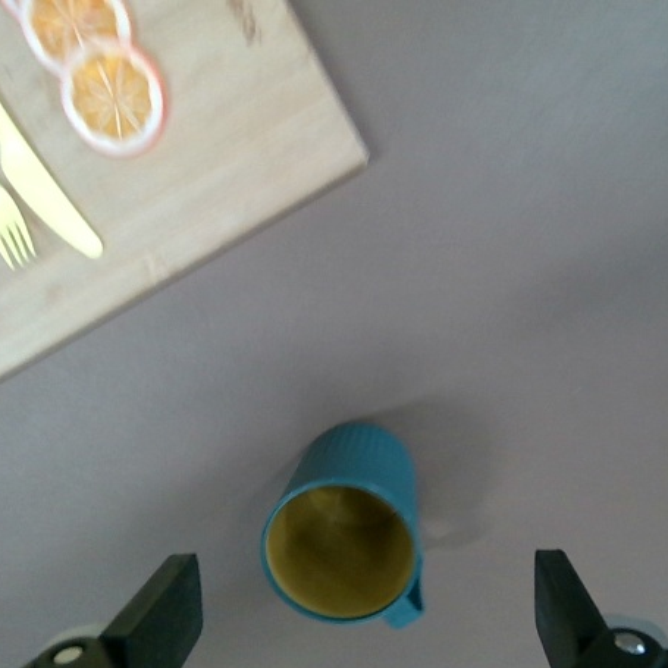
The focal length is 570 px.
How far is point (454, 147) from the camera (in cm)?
33.6
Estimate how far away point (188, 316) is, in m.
0.36
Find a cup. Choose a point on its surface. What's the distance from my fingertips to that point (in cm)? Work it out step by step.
Where the fingertips would meet: pixel (368, 561), depth ~ 16.4 cm
Cup: pixel (341, 549), depth ~ 35.4 cm
Forward = object depth - fingertip depth = 35.4 - 16.4 = 19.0 cm
Right of the fingertips ~ -2.9 cm
Down from the fingertips ~ 6.2 cm
Distance = sqrt(forward**2 + right**2 + down**2) = sqrt(19.0**2 + (-2.9)**2 + 6.2**2) = 20.2 cm
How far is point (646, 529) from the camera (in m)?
0.38
